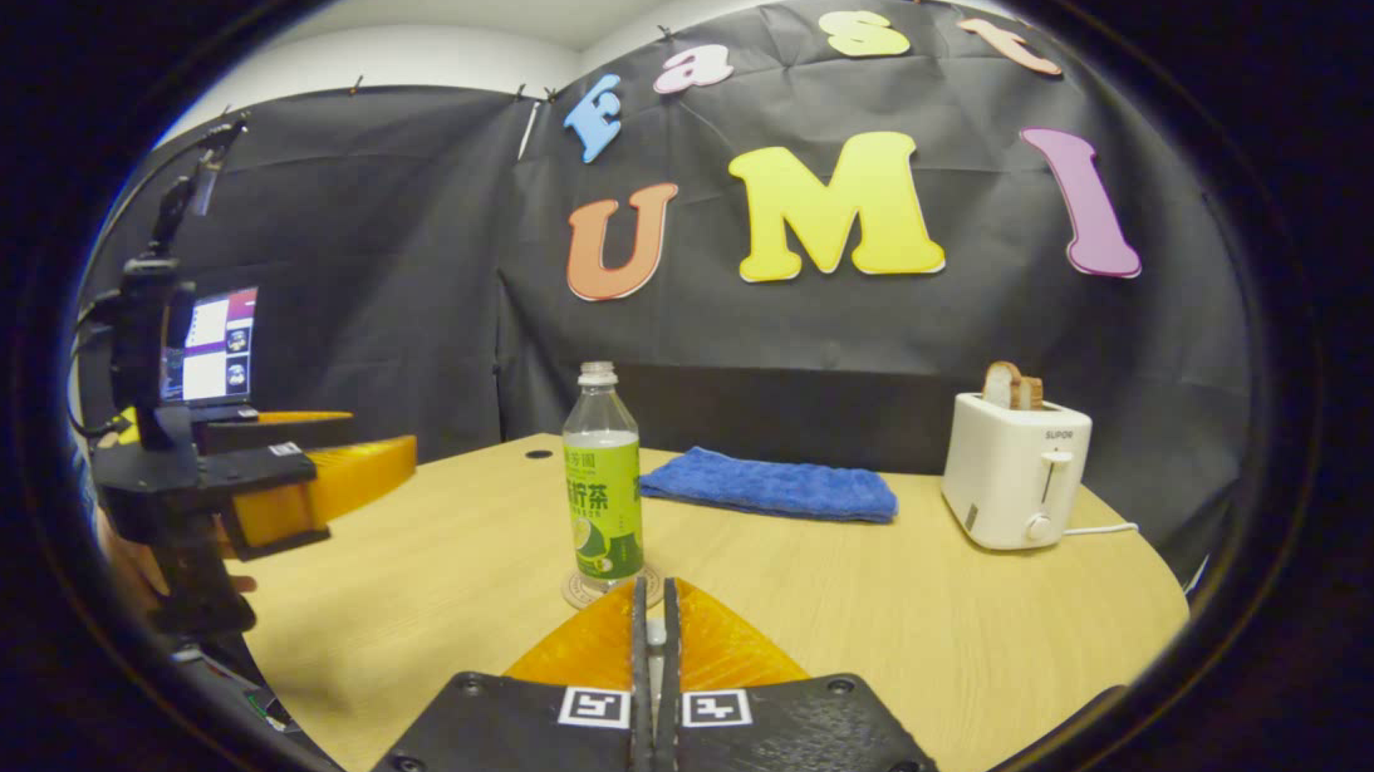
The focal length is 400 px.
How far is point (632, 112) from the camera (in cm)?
78.9
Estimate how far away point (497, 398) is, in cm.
104.8
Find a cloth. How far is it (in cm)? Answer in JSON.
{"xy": [779, 488], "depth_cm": 51.3}
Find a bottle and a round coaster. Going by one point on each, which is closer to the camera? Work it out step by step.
Bottle: pixel (600, 426), depth: about 28.1 cm
Round coaster: pixel (578, 593), depth: about 31.0 cm
Depths: 28.1 < 31.0
Closer: bottle
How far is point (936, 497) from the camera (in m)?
0.466
